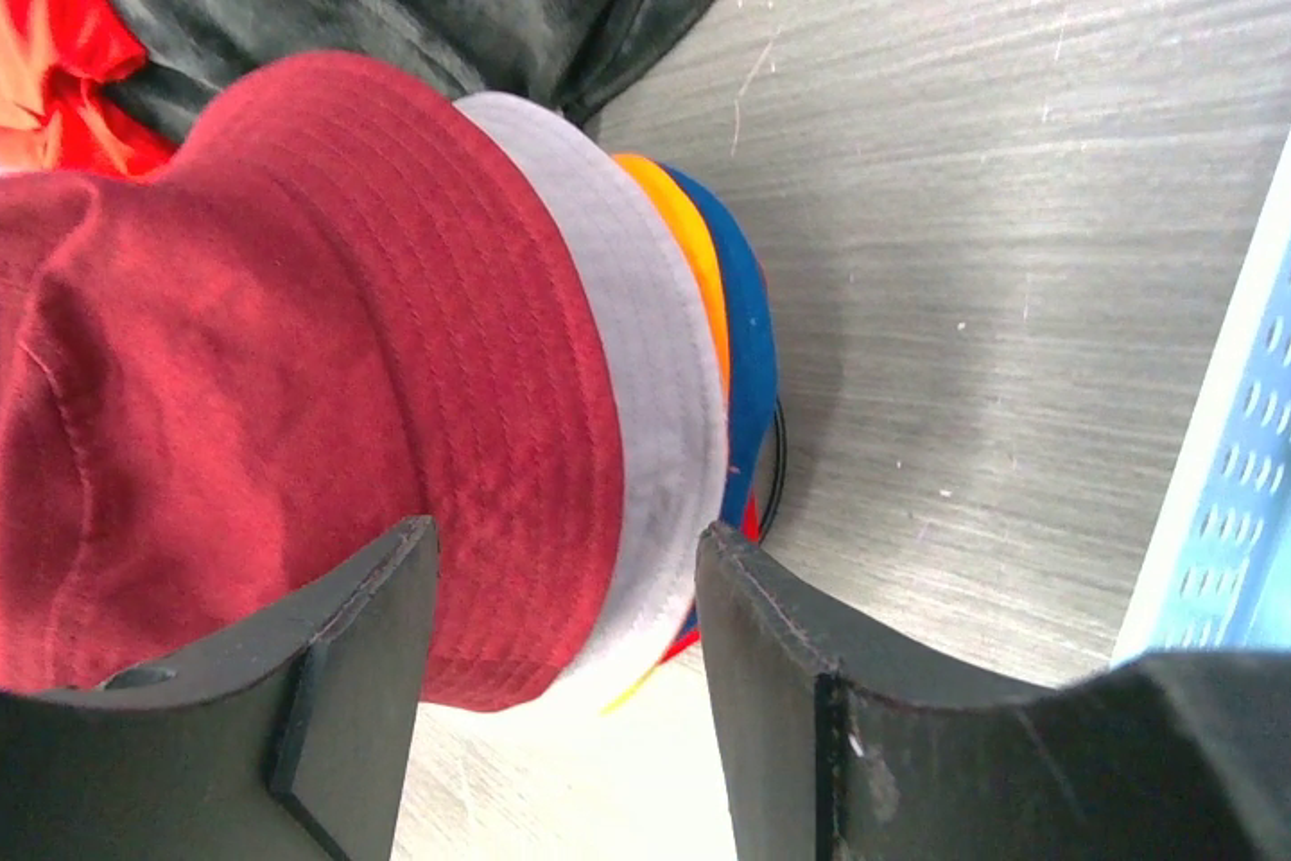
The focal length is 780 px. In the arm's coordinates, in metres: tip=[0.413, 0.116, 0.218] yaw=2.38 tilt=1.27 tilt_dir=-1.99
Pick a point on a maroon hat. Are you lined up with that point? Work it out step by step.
Maroon hat: pixel (219, 363)
Spot straight below the gripper: (971, 579)
Gap right in the image ~ -0.071 m
Gap up in the image ~ 0.044 m
Image right, in the arm's axes = (cos(yaw), sin(yaw)) = (cos(2.38), sin(2.38)) = (-0.724, 0.690)
Image up, in the arm's axes = (-sin(yaw), cos(yaw)) = (-0.690, -0.724)
Move = gap right * image right + gap up * image up = -0.071 * (-0.724, 0.690) + 0.044 * (-0.690, -0.724) = (0.021, -0.081) m
New position = tip + move = (0.413, 0.116) + (0.021, -0.081) = (0.434, 0.035) m
Length of the move = sqrt(0.021**2 + (-0.081)**2) = 0.084 m
Lined up (within 0.02 m)? 0.084 >= 0.02, so no
